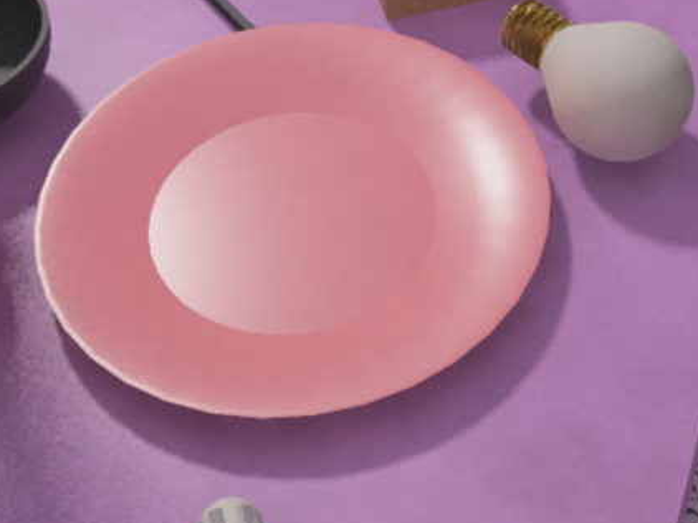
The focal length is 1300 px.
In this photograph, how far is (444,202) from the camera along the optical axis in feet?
1.782

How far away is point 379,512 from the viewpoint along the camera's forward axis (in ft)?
1.524

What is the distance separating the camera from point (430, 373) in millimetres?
478

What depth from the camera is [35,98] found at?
0.609 meters

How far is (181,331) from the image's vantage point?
507 millimetres

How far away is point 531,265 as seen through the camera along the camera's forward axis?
1.655 ft

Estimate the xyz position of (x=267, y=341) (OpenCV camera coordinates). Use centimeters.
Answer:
(-3.2, 3.1, 50.5)

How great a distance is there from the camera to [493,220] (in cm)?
52.6

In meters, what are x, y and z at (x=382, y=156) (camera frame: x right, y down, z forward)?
(0.015, -0.045, 0.563)

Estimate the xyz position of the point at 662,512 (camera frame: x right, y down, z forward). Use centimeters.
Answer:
(10.6, 8.5, 45.7)

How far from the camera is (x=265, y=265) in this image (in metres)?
0.531

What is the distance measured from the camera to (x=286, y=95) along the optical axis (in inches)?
23.10
